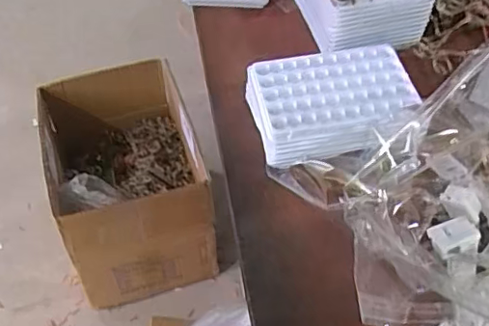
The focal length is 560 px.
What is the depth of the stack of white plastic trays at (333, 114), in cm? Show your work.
Opposite edges: (252, 117), (414, 85)
True size ≈ 13.9 cm
Size in pixels = sqrt((414 - 252)^2 + (117 - 85)^2) = 165 px
Distance from the camera = focal length * true size / size in pixels = 560 * 13.9 / 165 = 47.2 cm
